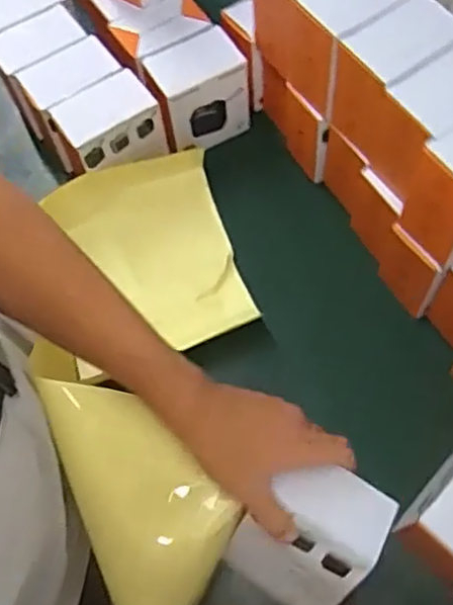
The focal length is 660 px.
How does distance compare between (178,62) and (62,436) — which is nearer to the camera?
(62,436)

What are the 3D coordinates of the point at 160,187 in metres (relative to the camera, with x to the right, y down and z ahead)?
(-0.074, -0.130, 0.740)

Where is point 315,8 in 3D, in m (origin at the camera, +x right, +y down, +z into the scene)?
(0.081, -0.265, 0.579)

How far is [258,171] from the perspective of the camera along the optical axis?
81.5 centimetres

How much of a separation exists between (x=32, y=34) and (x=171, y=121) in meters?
0.188

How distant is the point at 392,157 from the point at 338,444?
259 mm

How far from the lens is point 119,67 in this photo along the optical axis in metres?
0.710

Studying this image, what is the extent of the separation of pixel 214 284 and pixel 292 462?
275 mm

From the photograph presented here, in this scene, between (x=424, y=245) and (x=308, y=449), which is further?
(x=424, y=245)

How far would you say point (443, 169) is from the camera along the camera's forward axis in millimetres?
501

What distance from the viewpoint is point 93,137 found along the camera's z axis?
669 millimetres

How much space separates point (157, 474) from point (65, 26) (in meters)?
0.516

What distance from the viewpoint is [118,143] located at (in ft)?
2.288

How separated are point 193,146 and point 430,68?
30.5cm

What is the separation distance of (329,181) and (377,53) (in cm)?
21.4

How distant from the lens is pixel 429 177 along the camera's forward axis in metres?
0.528

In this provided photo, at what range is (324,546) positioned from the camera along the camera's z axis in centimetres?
49.2

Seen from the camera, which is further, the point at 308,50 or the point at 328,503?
the point at 308,50

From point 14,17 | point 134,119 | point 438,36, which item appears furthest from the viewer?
point 14,17

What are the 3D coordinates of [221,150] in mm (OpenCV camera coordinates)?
(-5, -191, 816)

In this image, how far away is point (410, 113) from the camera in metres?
0.516

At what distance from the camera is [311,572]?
560 mm

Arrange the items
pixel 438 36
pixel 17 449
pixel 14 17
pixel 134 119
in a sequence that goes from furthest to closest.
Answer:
pixel 14 17 > pixel 134 119 > pixel 438 36 > pixel 17 449
